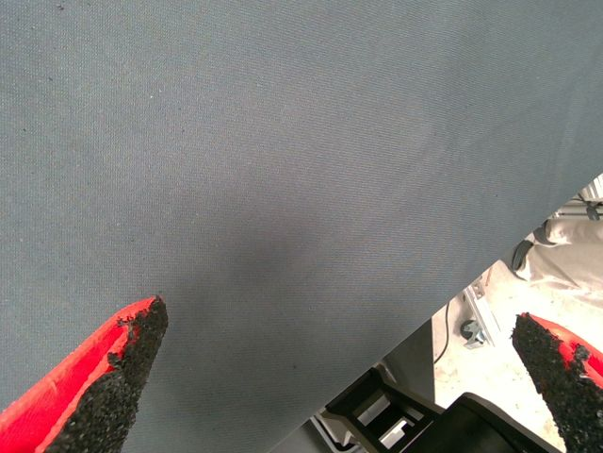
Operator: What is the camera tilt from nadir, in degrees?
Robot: 20
